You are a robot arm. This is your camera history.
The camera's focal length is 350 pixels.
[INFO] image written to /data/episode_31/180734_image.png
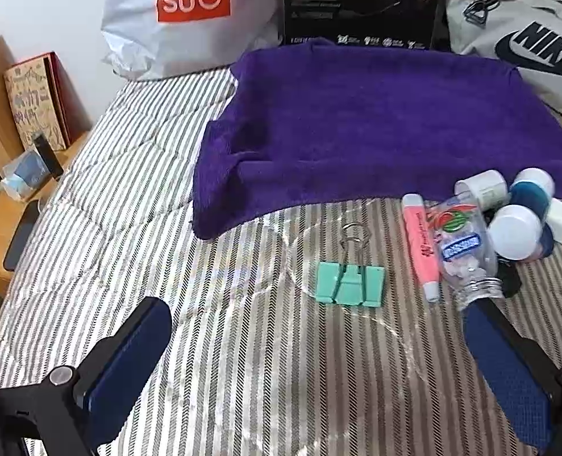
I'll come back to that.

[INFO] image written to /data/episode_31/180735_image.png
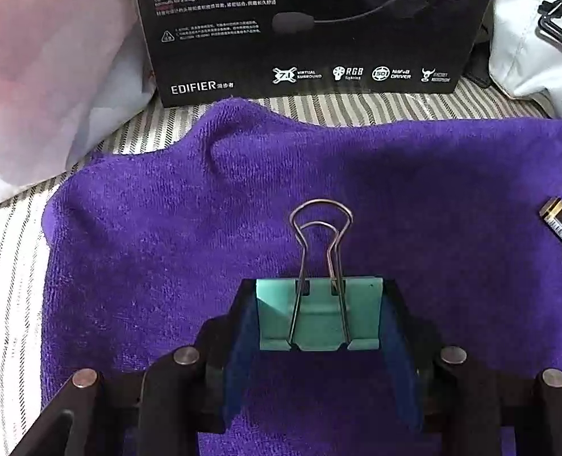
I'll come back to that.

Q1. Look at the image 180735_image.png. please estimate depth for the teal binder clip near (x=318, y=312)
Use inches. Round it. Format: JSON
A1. {"value_in": 4}

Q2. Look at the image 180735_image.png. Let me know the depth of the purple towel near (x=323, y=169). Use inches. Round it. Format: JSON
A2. {"value_in": 6}

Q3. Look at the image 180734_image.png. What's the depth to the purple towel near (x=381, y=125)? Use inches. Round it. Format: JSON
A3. {"value_in": 13}

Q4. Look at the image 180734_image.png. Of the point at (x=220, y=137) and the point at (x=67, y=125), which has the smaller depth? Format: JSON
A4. {"value": "point at (x=220, y=137)"}

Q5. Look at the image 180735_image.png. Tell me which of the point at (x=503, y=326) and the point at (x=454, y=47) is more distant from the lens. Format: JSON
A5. {"value": "point at (x=454, y=47)"}

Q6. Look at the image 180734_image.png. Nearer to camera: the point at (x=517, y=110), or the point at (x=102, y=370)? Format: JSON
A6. {"value": "point at (x=102, y=370)"}

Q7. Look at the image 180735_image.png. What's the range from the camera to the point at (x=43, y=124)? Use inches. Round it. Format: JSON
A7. {"value_in": 6}

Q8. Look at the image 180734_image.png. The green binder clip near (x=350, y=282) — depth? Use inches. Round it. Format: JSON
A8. {"value_in": 9}

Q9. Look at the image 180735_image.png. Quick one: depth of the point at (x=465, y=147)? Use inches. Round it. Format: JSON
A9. {"value_in": 6}

